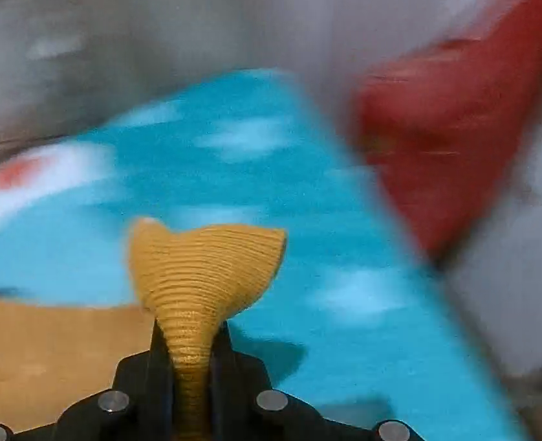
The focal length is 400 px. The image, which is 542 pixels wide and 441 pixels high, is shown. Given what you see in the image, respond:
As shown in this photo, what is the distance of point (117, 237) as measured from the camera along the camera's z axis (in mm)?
274

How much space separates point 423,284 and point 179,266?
0.678 feet

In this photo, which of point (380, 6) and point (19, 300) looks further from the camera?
point (380, 6)

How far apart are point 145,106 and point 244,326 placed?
240 mm

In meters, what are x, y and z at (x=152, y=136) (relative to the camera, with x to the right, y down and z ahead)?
(-0.105, -0.076, 0.341)

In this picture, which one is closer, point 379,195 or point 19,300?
point 19,300

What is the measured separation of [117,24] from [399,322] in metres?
0.31

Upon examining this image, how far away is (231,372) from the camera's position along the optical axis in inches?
3.68

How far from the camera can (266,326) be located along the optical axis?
0.827 ft

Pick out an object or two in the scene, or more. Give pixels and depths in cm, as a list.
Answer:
- red cloth [463, 142]: 41.5 cm
- blanket [353, 304]: 26.4 cm

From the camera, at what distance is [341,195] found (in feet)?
1.02

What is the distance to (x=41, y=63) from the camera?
0.877 feet

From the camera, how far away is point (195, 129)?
13.68 inches

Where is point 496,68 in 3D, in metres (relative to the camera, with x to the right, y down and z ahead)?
(0.273, -0.169, 0.387)

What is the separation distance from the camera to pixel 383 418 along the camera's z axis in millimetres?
221

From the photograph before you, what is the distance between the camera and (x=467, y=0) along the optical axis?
58.4cm

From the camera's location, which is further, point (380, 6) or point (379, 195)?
point (380, 6)

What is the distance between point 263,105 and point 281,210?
0.12m
